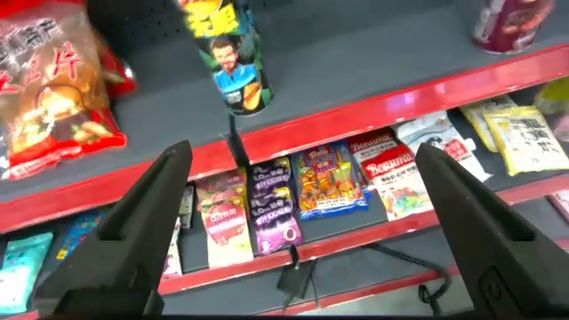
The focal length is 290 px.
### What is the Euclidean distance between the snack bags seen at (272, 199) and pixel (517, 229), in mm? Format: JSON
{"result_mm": 693}

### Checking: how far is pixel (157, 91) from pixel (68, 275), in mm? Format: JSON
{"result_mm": 448}

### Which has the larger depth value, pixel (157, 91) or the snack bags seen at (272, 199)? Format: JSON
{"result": "snack bags seen at (272, 199)"}

